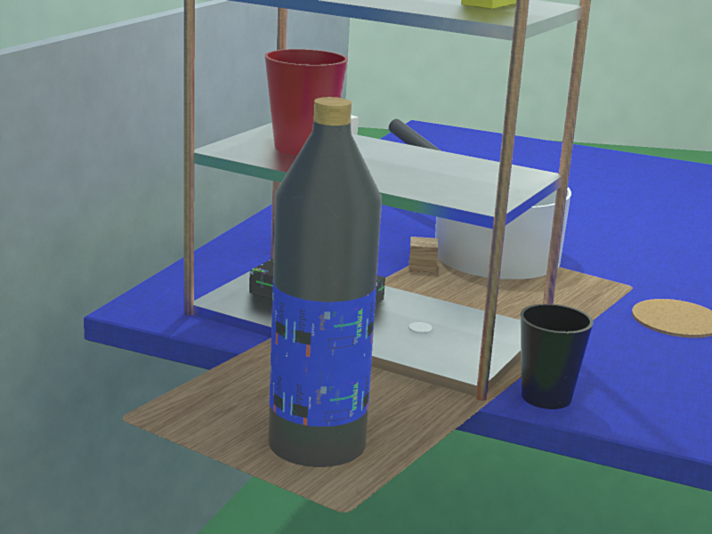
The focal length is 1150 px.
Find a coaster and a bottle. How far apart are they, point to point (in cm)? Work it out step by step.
Coaster: pixel (674, 318), depth ≈ 133.8 cm
Bottle: pixel (324, 296), depth ≈ 93.7 cm
Offset in the image plane ≈ 39.7 cm
Depth offset = 133.8 - 93.7 = 40.1 cm
Distance = sqrt(offset in the image plane^2 + depth offset^2) = sqrt(39.7^2 + 40.1^2) = 56.4 cm
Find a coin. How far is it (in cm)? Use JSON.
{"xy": [420, 327], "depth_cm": 124.7}
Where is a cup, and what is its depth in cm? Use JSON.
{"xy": [300, 91], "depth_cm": 119.1}
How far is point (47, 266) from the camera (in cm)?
142.4
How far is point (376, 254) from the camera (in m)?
0.958
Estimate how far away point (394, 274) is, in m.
1.430
